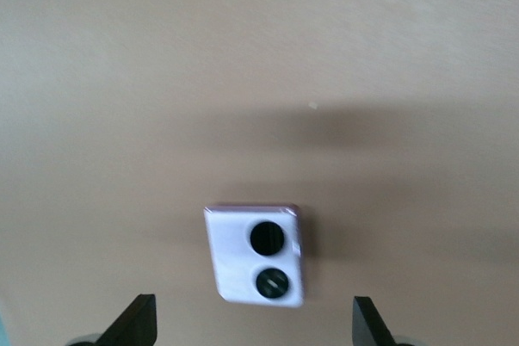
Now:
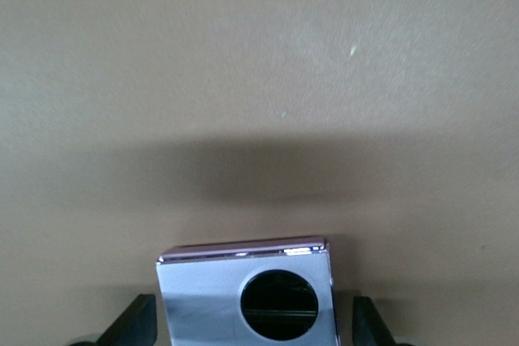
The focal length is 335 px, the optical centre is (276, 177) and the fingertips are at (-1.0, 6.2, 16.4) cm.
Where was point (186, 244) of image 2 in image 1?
[222, 200]
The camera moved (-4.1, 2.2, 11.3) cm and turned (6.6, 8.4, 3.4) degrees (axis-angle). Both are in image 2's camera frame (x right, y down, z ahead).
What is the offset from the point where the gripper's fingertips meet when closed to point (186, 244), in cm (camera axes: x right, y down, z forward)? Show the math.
Same point in image 1: (222, 200)
Lens distortion: small, but the shift is too small to rely on once the turn is undone
Depth by eye ≈ 14.8 cm
Right of the camera = (x - centre x) * depth / focal length = (186 - 276) * 14.8 / 335 = -4.0 cm
Down from the camera = (y - centre y) * depth / focal length = (244 - 177) * 14.8 / 335 = 3.0 cm
From the fingertips = (right, down, depth) - fingertips = (-4.0, 3.0, 14.8) - (-1.0, 6.2, 16.4) = (-3.0, -3.2, -1.6) cm
Between the fingers? no
